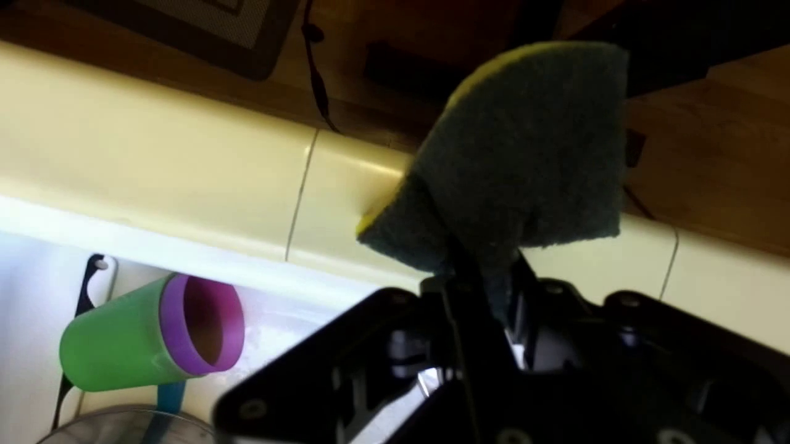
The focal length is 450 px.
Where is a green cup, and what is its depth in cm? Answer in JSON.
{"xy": [117, 340], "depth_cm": 29.7}
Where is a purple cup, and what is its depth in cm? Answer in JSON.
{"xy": [229, 320], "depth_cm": 35.3}
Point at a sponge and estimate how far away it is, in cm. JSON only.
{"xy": [531, 142], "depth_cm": 12.4}
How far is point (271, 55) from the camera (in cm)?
105.2
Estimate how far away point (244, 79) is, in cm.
105.5
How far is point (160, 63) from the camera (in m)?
1.041
